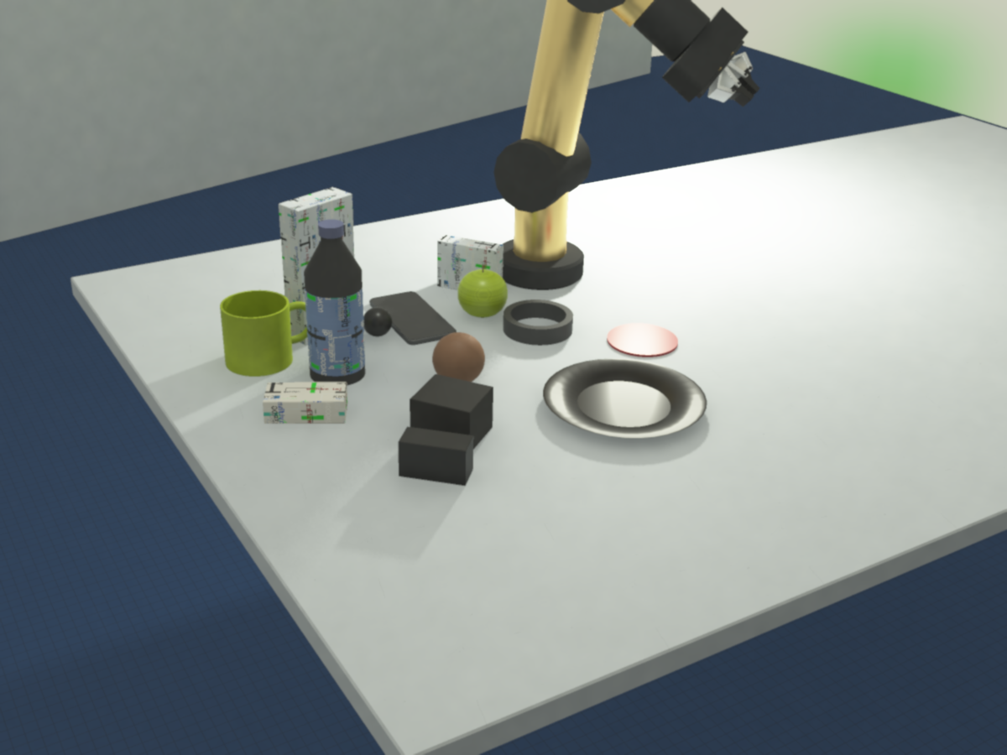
Of the box at pixel (x=465, y=258) and the mug at pixel (x=258, y=335), the shallower in depth is the mug.
Comparing the point at (x=378, y=574) and the phone at pixel (x=414, y=318), the smaller distance from the camera belongs to the point at (x=378, y=574).
The camera is separated from the point at (x=521, y=205) by 1.72 m.
The nearer to the camera, of the point at (x=301, y=53) and the point at (x=435, y=440), is the point at (x=435, y=440).
Measured from the camera, the farther of the point at (x=1004, y=304) and the point at (x=456, y=585) is the point at (x=1004, y=304).
The straight-line distance between the box at pixel (x=465, y=258) and the phone at pixel (x=414, y=318) is 0.14 m.
The distance from the camera to the point at (x=277, y=513) is 1.25 m.
